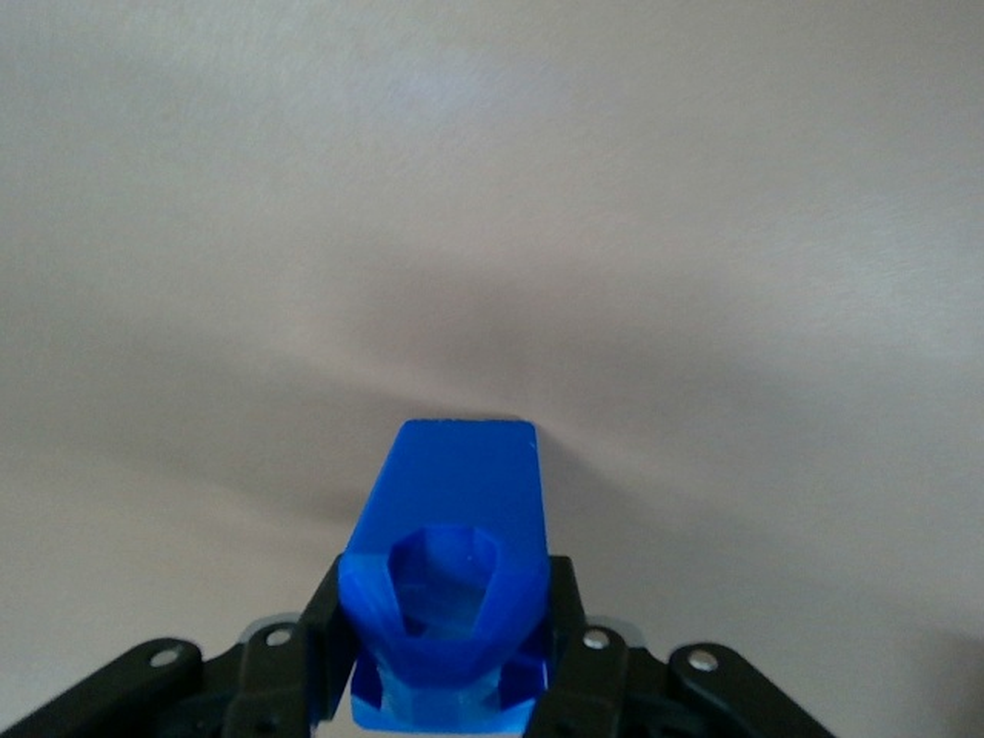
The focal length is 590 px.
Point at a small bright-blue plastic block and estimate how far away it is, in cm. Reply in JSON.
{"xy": [446, 561], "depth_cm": 14.0}
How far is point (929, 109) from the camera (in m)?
0.177
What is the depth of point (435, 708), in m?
0.119
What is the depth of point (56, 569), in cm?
22.3
